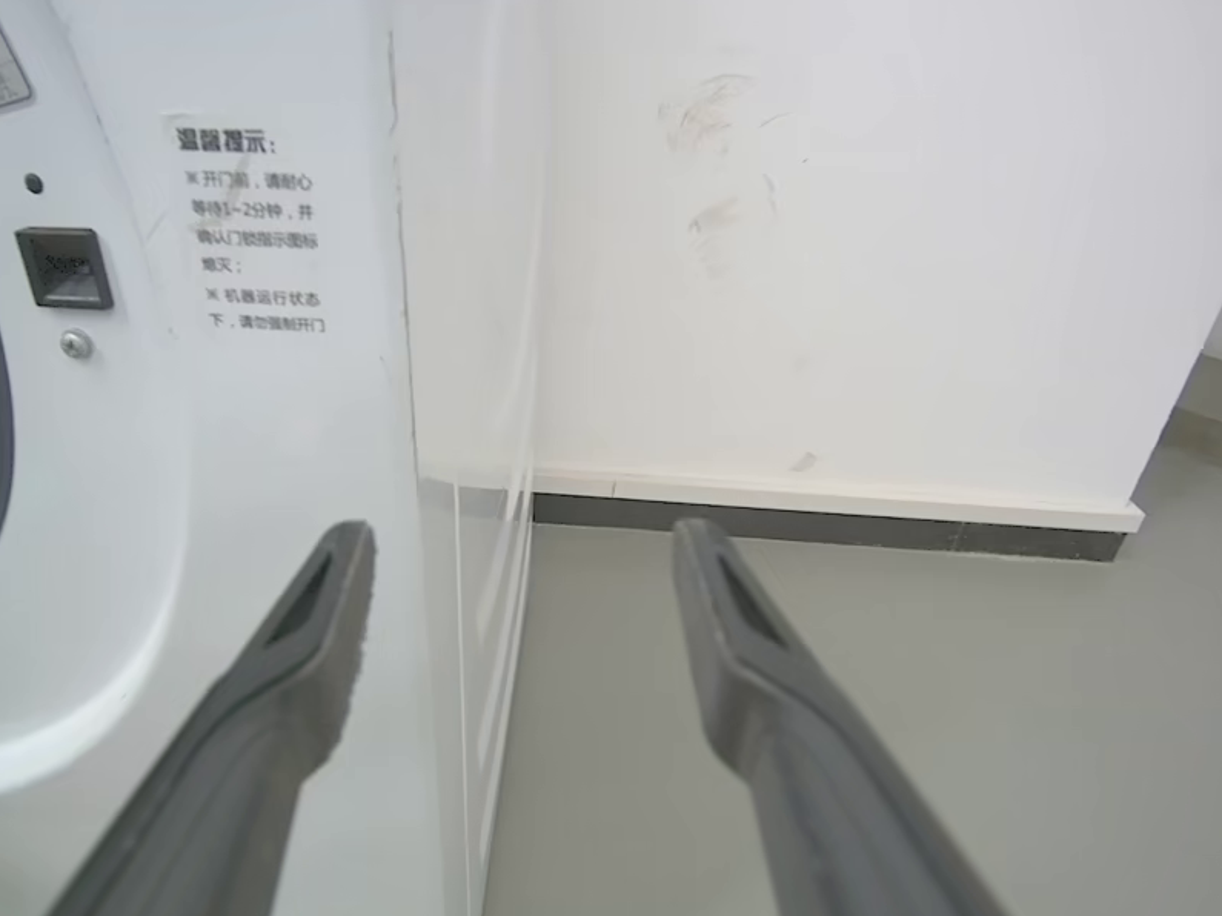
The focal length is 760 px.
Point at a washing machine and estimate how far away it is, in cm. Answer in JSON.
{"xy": [40, 237], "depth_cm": 20.5}
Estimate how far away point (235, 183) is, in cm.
17.3
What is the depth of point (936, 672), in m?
0.74
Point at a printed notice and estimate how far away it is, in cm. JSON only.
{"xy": [245, 188], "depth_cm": 17.3}
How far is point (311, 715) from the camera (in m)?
0.08
